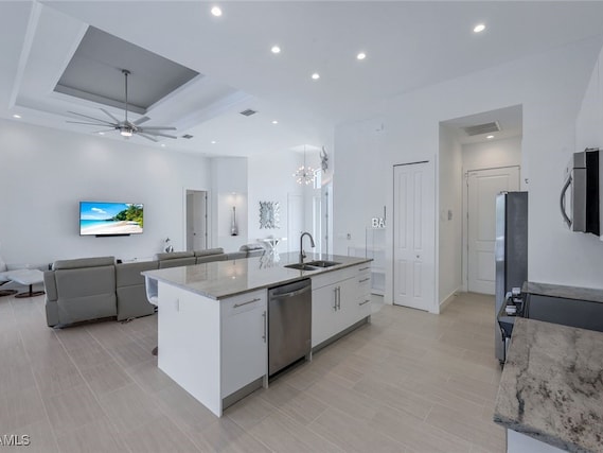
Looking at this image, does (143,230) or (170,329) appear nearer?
(170,329)

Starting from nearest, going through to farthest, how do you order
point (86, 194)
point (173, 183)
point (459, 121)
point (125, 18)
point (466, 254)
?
1. point (125, 18)
2. point (459, 121)
3. point (466, 254)
4. point (86, 194)
5. point (173, 183)

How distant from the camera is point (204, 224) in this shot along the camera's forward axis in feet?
29.9

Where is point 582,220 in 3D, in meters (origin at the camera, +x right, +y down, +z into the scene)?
(1.44, -0.03, 1.49)

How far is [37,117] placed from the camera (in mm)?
5460

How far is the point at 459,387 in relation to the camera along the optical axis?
2450 mm

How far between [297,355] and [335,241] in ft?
11.3

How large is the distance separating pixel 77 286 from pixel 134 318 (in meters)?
0.85

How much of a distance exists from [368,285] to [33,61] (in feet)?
17.6

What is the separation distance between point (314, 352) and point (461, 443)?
4.93 feet

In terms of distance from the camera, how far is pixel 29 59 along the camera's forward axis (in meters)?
3.64

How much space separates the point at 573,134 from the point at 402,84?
2124mm

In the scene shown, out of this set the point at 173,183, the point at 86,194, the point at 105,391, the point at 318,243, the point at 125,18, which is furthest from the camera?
the point at 318,243

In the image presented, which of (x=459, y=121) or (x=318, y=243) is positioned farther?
(x=318, y=243)

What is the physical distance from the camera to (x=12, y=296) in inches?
203

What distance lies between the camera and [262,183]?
9553mm

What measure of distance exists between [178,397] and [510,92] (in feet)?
16.2

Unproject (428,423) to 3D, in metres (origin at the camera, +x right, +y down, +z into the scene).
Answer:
(0.90, 1.39, 2.02)

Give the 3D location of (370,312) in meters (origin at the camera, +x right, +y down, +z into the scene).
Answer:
(0.97, 1.21, 4.03)

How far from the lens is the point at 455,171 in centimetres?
502

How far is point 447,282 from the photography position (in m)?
4.75

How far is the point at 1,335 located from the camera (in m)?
3.41

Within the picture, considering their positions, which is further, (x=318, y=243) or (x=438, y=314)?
(x=318, y=243)
